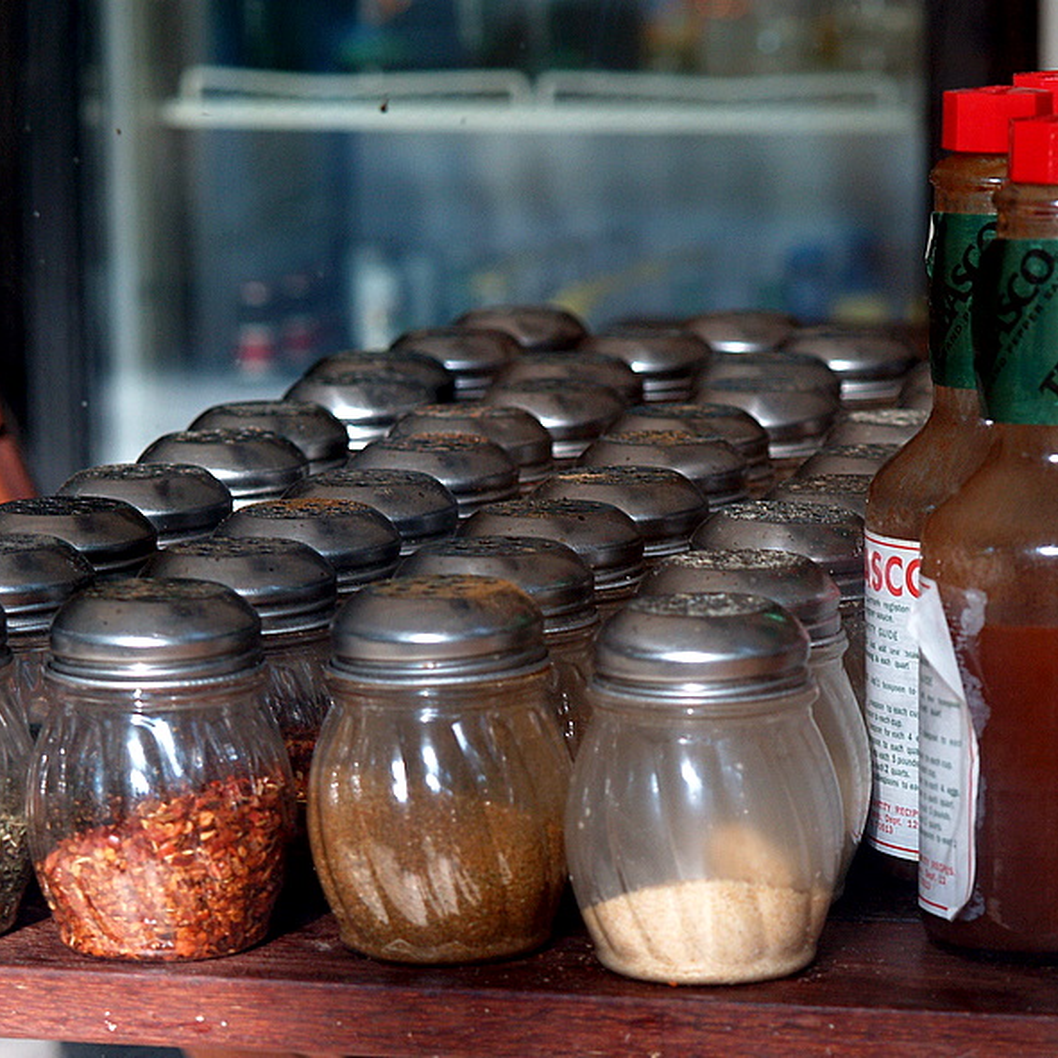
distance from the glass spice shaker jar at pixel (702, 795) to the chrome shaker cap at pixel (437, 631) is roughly 8.8 centimetres
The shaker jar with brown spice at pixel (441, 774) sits 79.9 centimetres from the camera.
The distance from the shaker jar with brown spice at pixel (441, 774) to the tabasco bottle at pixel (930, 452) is 18.7 centimetres.
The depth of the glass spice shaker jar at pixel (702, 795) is 78.0 centimetres.
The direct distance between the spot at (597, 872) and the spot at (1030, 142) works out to 23.6 centimetres.
